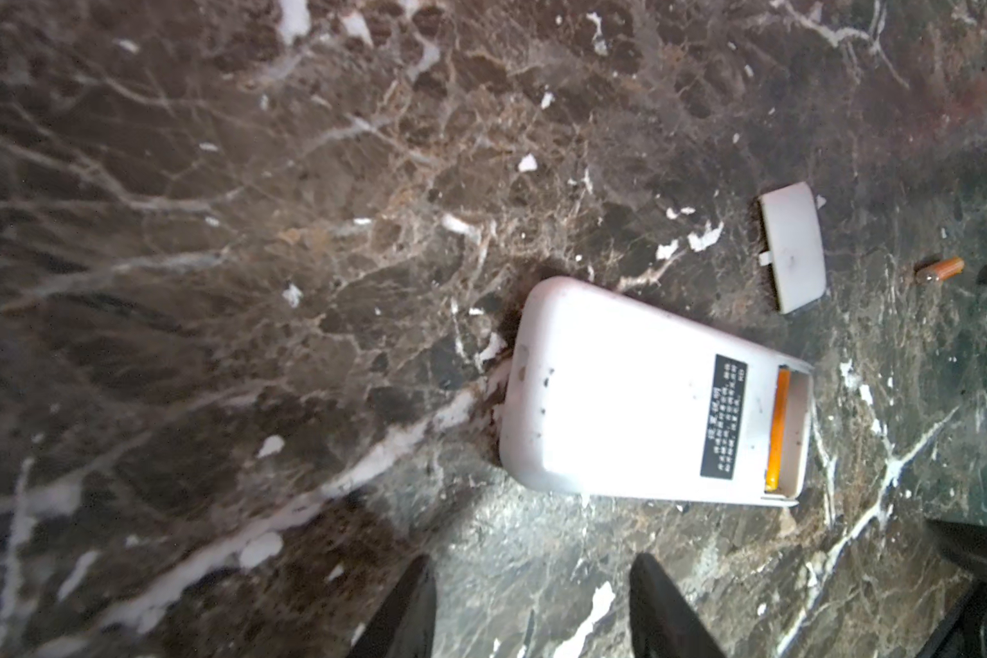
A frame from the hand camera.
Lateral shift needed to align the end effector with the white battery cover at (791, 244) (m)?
0.12 m to the right
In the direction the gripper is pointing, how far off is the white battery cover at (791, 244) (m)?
about 0.12 m
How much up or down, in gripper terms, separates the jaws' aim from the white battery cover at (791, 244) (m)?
0.04 m up
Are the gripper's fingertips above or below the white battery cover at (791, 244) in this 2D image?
below
